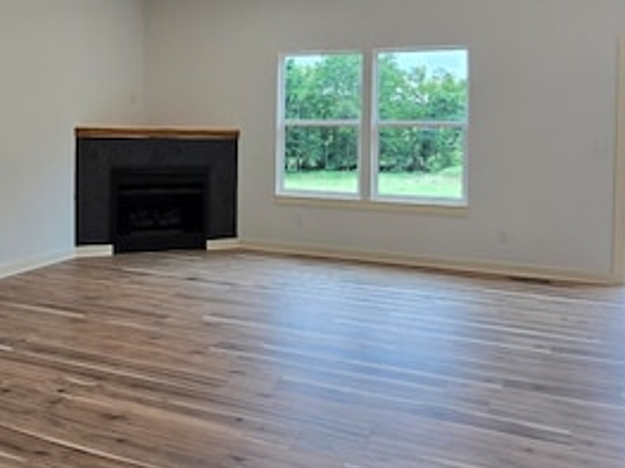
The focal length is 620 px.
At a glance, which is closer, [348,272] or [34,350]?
[34,350]

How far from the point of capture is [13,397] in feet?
9.39

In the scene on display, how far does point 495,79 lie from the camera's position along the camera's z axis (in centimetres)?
588

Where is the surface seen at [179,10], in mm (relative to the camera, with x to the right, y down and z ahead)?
(-1524, -2532, 6602)

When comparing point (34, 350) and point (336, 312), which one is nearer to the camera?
point (34, 350)

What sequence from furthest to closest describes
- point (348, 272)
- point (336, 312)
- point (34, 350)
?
point (348, 272), point (336, 312), point (34, 350)

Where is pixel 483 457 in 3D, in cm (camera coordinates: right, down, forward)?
(63, 84, 268)

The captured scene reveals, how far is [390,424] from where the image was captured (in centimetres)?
290

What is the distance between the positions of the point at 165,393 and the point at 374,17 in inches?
174

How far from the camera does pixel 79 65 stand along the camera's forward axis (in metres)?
5.76

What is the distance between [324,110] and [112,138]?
223 cm

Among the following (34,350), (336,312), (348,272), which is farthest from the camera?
(348,272)

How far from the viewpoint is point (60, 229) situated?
5799mm

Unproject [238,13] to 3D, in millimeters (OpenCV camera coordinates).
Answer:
(-824, -2403, 6412)

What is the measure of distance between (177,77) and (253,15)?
112 centimetres

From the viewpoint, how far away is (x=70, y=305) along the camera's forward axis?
4.40 m

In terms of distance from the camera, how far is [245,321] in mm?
4219

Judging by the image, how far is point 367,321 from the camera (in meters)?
4.35

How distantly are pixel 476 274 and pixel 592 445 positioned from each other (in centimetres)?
323

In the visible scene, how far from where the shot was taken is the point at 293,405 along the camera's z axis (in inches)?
119

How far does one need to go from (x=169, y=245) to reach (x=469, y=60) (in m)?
3.54

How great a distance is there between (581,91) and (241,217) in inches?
137
